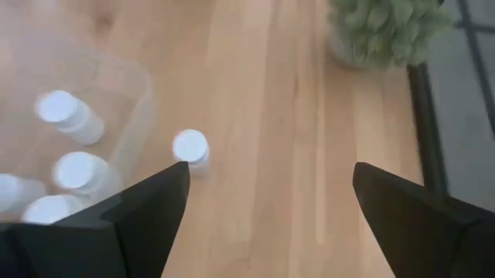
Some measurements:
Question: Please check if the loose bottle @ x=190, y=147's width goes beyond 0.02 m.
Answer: yes

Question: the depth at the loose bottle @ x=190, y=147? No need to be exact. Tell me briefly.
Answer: Its depth is about 0.26 m.

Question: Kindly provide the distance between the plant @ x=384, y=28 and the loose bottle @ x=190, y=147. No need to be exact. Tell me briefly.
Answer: Approximately 0.26 m.

